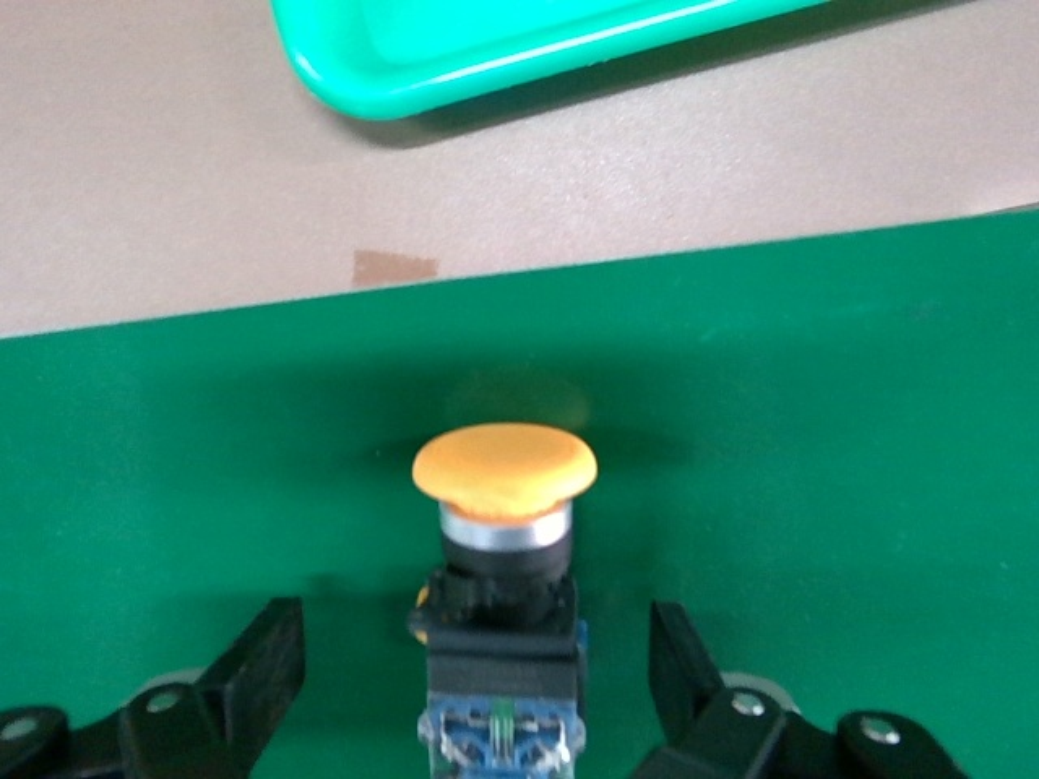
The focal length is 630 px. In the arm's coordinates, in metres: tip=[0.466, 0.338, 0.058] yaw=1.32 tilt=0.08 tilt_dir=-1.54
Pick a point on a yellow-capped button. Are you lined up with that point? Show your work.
Yellow-capped button: pixel (504, 471)
Going straight down, the gripper lands at: (482, 620)
Error right in the picture ≈ 0.008 m
Error up in the picture ≈ 0.048 m
Picture right, in the arm's axes = (cos(yaw), sin(yaw)) = (cos(1.32), sin(1.32)) = (0.248, 0.969)
Picture up, in the arm's axes = (-sin(yaw), cos(yaw)) = (-0.969, 0.248)
Move = error right × picture right + error up × picture up = 0.008 × (0.248, 0.969) + 0.048 × (-0.969, 0.248) = (-0.045, 0.020) m
Goal = tip + move = (0.466, 0.338) + (-0.045, 0.020) = (0.421, 0.358) m
Distance to move = √((-0.045)² + 0.020²) = 0.049 m
Lined up (within 0.02 m)? 0.049 ≥ 0.02, so no
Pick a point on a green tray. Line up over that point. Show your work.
Green tray: pixel (377, 57)
Going straight down, the gripper lands at: (482, 620)
Error right in the picture ≈ -0.038 m
Error up in the picture ≈ 0.161 m
Picture right, in the arm's axes = (cos(yaw), sin(yaw)) = (cos(1.32), sin(1.32)) = (0.248, 0.969)
Picture up, in the arm's axes = (-sin(yaw), cos(yaw)) = (-0.969, 0.248)
Move = error right × picture right + error up × picture up = -0.038 × (0.248, 0.969) + 0.161 × (-0.969, 0.248) = (-0.165, 0.003) m
Goal = tip + move = (0.466, 0.338) + (-0.165, 0.003) = (0.301, 0.341) m
Distance to move = √((-0.165)² + 0.003²) = 0.165 m
Already lined up (within 0.02 m)? 0.165 ≥ 0.02, so no
